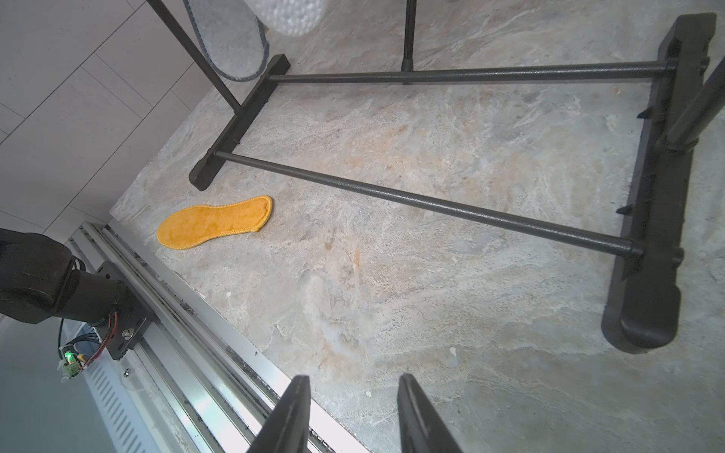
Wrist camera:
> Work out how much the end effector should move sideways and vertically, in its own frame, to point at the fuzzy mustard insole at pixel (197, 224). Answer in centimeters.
left by 25.6 / down by 7.6
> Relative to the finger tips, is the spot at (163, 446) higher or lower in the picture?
lower
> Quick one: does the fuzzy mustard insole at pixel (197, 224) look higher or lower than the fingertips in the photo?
higher
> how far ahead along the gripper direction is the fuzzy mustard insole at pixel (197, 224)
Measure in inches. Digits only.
12.6
